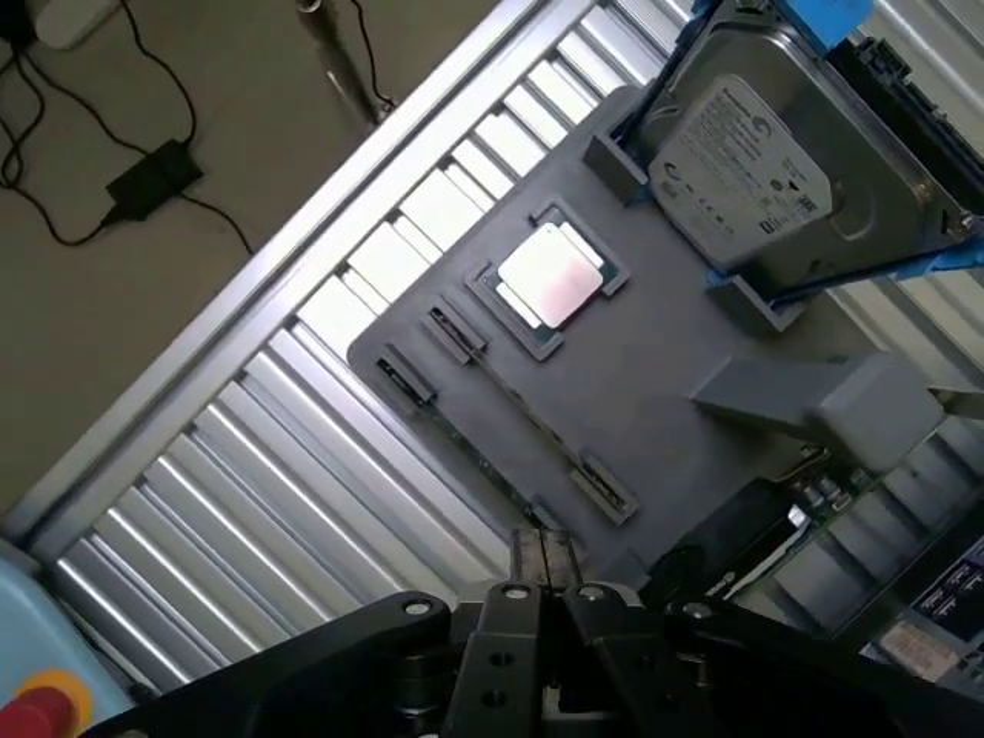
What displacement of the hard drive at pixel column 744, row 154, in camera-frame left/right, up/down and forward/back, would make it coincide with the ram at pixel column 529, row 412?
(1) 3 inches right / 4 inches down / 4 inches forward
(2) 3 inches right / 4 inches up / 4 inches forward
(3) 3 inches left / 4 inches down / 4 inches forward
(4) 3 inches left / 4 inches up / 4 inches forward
3

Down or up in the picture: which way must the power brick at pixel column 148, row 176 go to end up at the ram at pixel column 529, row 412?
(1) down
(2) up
1

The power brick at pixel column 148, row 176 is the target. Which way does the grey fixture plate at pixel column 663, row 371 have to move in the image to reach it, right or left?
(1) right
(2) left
2

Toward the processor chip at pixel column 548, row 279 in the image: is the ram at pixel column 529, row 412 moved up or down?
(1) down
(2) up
2

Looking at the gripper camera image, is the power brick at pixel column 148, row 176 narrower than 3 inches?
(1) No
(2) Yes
1

